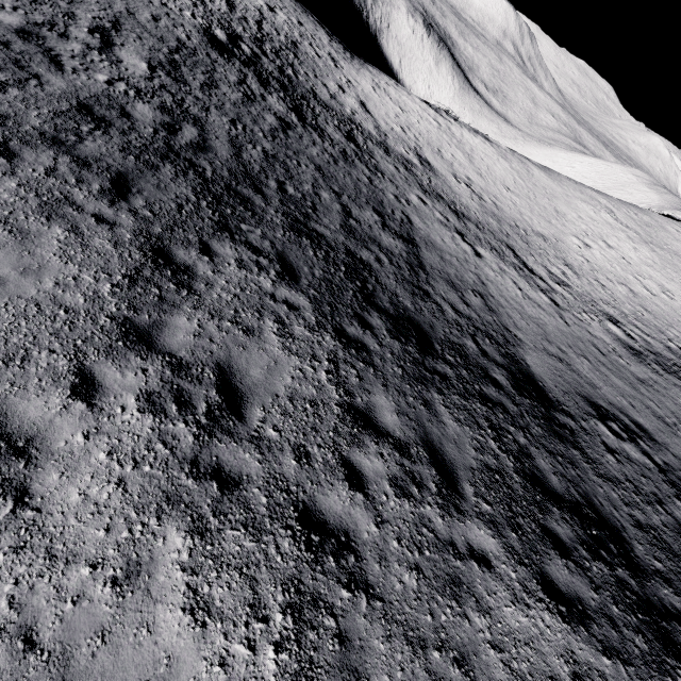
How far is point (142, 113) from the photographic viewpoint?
1036cm

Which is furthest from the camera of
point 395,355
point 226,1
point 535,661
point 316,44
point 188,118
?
point 316,44

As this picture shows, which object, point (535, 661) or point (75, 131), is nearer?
point (535, 661)

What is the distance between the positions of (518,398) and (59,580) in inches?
389

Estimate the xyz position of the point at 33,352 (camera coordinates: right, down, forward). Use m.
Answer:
(-4.23, 0.17, 4.70)

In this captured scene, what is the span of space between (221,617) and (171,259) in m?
6.22

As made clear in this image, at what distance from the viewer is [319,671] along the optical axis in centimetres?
362

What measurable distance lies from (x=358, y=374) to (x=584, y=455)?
6.51 m

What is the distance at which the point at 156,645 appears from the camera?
3309 millimetres

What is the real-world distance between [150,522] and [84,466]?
1.06 metres

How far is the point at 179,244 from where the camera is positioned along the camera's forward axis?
750cm

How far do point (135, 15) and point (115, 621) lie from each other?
2147 centimetres

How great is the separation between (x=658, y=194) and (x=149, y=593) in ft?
333

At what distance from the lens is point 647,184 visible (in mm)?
74875

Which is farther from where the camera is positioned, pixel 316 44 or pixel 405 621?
pixel 316 44

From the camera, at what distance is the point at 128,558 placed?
12.0 ft

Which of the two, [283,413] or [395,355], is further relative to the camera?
[395,355]

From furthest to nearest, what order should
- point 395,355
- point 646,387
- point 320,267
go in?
point 646,387 → point 320,267 → point 395,355

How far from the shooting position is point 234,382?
577cm

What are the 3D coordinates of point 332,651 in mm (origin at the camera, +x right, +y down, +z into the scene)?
(-89, 3463, 3789)

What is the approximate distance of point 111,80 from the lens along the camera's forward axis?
1070 cm

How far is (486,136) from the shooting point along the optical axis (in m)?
35.3

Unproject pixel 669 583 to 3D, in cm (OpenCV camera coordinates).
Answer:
(640, 473, 662)
